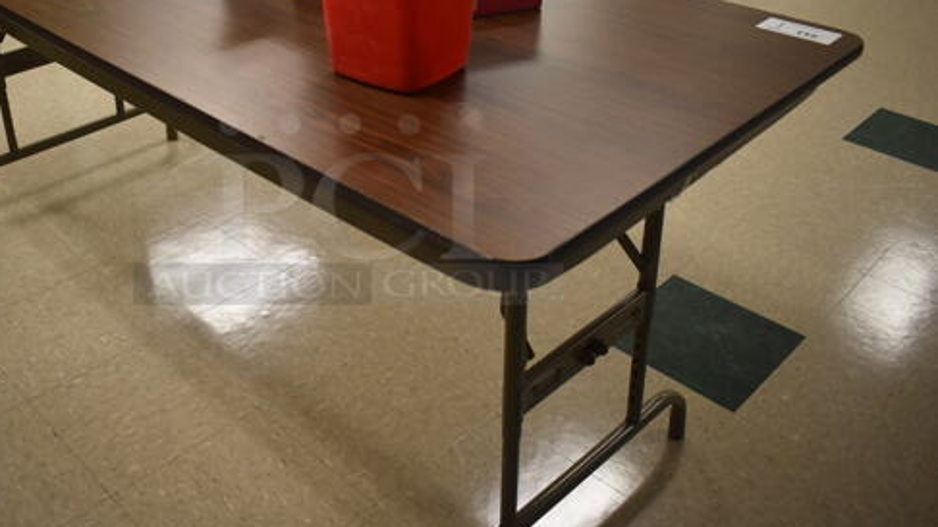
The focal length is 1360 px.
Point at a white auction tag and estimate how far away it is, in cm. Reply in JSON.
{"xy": [800, 29], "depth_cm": 179.5}
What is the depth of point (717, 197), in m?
2.737
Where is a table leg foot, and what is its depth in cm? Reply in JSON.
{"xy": [31, 153], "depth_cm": 285.5}
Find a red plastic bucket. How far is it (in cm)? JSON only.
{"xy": [398, 4], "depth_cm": 159.0}
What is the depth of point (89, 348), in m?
2.355
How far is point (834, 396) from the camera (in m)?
2.171
